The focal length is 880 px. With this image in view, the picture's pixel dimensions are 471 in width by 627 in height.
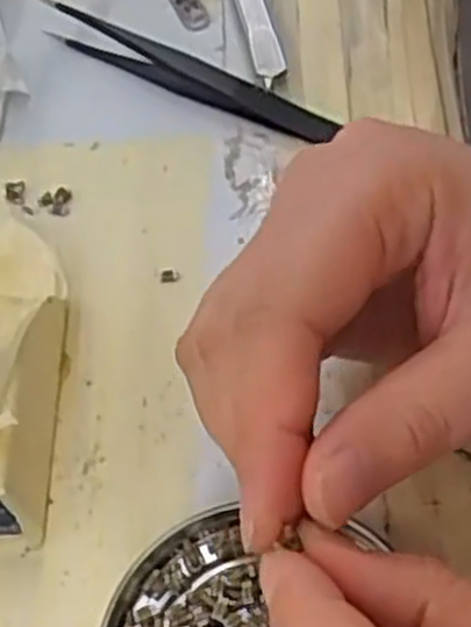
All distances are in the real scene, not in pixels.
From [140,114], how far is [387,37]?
0.295 feet

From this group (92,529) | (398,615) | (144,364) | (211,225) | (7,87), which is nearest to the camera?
(398,615)

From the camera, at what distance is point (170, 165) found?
0.30m

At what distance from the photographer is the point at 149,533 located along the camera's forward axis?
0.753ft

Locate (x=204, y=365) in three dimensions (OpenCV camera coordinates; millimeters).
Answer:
(-6, 11, 189)

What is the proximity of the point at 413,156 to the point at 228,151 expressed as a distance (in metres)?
0.13

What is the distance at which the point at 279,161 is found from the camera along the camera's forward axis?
0.30 metres

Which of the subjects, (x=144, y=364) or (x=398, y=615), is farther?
(x=144, y=364)

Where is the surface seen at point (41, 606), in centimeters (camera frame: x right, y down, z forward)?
(-5.0, 7.5, 22.1)

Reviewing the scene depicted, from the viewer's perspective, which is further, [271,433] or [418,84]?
[418,84]

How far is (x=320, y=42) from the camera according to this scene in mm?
324

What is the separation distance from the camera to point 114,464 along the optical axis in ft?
0.79

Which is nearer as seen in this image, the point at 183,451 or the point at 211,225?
the point at 183,451

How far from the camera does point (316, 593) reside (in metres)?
0.15

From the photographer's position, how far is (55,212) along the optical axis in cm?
29.5

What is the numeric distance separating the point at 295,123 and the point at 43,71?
93mm

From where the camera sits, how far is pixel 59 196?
0.30 metres

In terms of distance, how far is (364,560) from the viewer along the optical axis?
0.16m

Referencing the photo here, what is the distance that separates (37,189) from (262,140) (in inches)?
2.91

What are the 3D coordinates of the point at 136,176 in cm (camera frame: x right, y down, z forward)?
(-3.1, -4.2, 30.3)

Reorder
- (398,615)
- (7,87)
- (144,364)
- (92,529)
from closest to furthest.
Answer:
1. (398,615)
2. (92,529)
3. (144,364)
4. (7,87)

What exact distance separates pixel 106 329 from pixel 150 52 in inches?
4.09

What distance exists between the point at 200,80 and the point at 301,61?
0.116 feet
